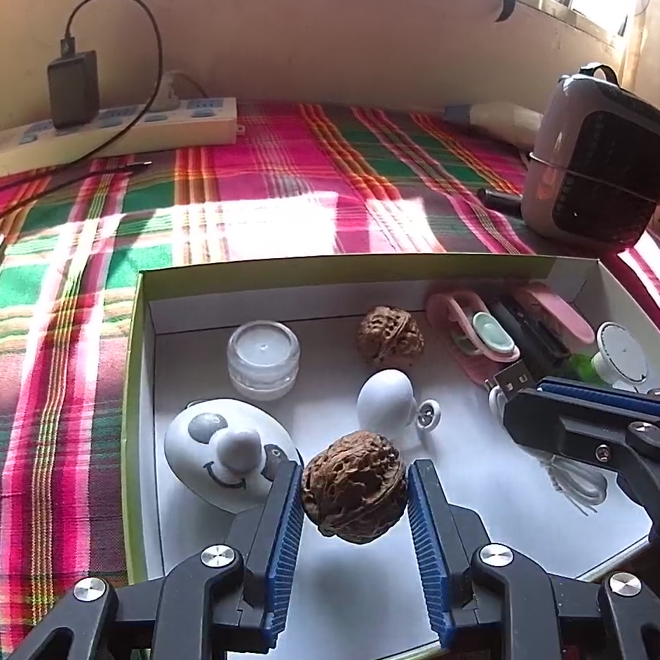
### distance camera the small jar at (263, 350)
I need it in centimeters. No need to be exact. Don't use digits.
Sixteen centimetres.

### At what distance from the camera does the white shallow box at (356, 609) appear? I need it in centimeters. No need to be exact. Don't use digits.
Twelve centimetres.

